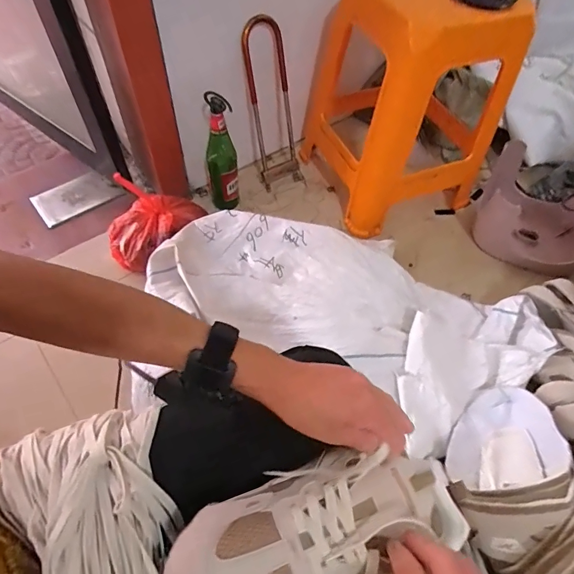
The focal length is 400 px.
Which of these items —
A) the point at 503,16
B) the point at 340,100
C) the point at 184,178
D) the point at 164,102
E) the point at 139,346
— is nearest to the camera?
the point at 139,346

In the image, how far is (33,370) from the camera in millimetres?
794

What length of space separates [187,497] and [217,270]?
50.2 cm

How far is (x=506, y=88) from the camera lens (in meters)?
0.831

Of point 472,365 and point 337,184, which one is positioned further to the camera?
point 337,184

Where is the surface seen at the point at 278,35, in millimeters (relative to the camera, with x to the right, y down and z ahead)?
(-20, -570, 899)

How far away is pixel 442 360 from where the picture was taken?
73.7cm

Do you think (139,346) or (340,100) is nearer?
(139,346)

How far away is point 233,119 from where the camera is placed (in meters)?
0.993

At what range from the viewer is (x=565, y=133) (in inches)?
44.03

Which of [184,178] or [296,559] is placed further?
[184,178]

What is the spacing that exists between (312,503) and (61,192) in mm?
940

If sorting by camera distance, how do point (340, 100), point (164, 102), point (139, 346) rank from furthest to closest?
1. point (340, 100)
2. point (164, 102)
3. point (139, 346)

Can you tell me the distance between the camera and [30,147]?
42.45 inches

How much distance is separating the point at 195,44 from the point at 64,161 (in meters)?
0.499

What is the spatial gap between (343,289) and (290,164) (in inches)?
16.62

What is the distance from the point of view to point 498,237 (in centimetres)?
104.7

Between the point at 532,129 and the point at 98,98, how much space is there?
1186mm

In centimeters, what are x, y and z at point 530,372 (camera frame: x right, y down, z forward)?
(45.4, 15.9, 74.0)

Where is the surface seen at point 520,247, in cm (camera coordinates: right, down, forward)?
(60.5, -10.2, 102.9)

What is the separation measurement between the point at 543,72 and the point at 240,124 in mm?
832

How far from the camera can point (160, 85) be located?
0.900 m

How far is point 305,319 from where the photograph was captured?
74.9 centimetres
